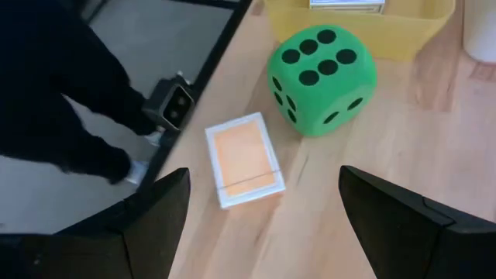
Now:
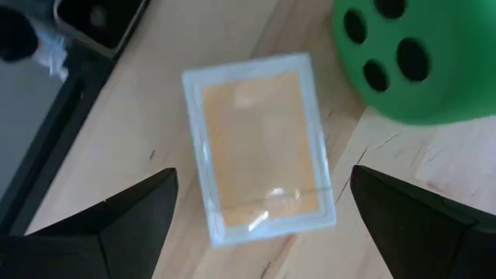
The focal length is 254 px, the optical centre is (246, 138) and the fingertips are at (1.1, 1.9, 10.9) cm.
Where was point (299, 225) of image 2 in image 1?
[265, 191]
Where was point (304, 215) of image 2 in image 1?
[267, 186]
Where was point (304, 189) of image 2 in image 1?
[265, 172]
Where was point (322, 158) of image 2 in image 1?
[272, 156]
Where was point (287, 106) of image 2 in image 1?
[253, 135]
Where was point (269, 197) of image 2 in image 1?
[248, 178]
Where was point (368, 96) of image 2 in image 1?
[295, 126]
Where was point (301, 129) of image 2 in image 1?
[260, 144]
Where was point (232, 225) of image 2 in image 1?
[231, 195]
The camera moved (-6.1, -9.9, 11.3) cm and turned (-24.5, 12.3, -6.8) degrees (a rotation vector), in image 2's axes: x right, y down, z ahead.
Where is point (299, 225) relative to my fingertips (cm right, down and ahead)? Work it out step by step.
Match in image 1: (265, 191)
Lens distortion: small
Without the rotation = (265, 191) rotated by (24.5, -12.3, 6.8) degrees = (210, 79)
Shift in y = 79 − 225 = -146 px
Pixels from centre = 79 − 138 = -59 px
Depth = (focal length × move down − pixels from centre × move ahead) / shift = (254 × (-9.9) − (-59) × 11.3) / (-146) = (-2514.6 − (-666.7)) / (-146) = -1847.9 / (-146) = 12.7 cm
Right of the camera = (x − centre x) × depth / focal length = (299 − 246) × 12.7 / 254 = 2.6 cm
Down from the camera = (y − centre y) × depth / focal length = (225 − 138) × 12.7 / 254 = 4.3 cm
Offset = (right, down, depth) − fingertips = (2.6, 4.3, 12.7) − (1.1, 1.9, 10.9) = (1.5, 2.4, 1.8) cm
Would the fingertips close on that exact spot? no
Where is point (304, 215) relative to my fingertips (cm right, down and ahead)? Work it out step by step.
Match in image 1: (267, 186)
Lens distortion: small
Without the rotation = (267, 186) rotated by (24.5, -12.3, 6.8) degrees = (212, 74)
Shift in y = 74 − 215 = -141 px
Pixels from centre = 74 − 138 = -64 px
Depth = (focal length × move down − pixels from centre × move ahead) / shift = (254 × (-9.9) − (-64) × 11.3) / (-141) = (-2514.6 − (-723.2)) / (-141) = -1791.4 / (-141) = 12.7 cm
Right of the camera = (x − centre x) × depth / focal length = (304 − 246) × 12.7 / 254 = 2.9 cm
Down from the camera = (y − centre y) × depth / focal length = (215 − 138) × 12.7 / 254 = 3.9 cm
Offset = (right, down, depth) − fingertips = (2.9, 3.9, 12.7) − (1.1, 1.9, 10.9) = (1.8, 2.0, 1.8) cm
Would the fingertips close on that exact spot? no
